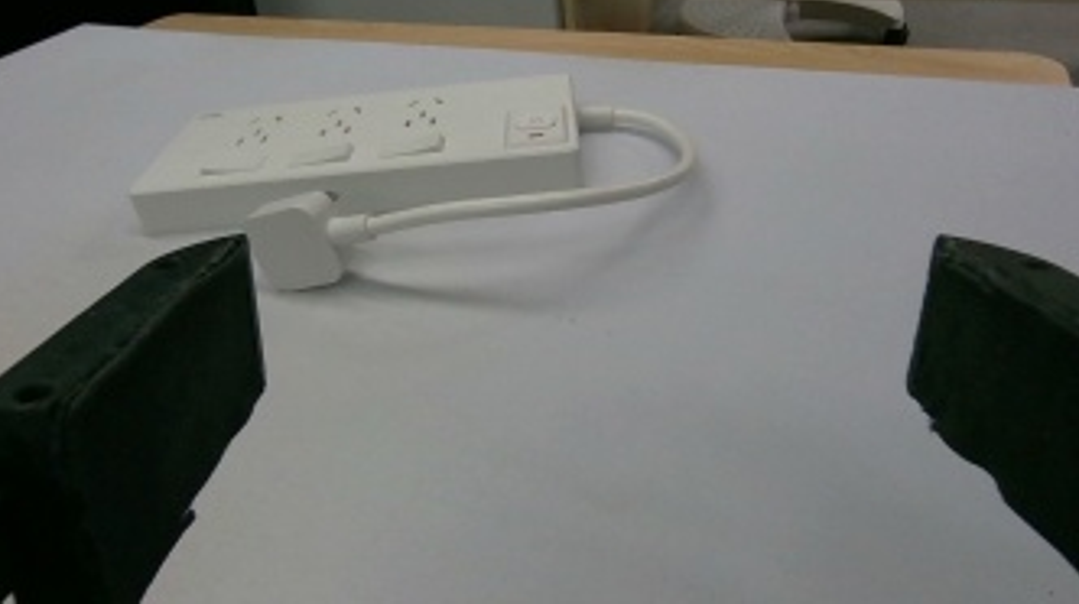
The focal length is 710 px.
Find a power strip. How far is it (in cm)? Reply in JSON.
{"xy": [398, 151], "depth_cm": 32.8}
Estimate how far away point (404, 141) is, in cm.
33.6
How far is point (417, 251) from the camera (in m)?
0.302
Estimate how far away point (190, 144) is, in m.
0.367
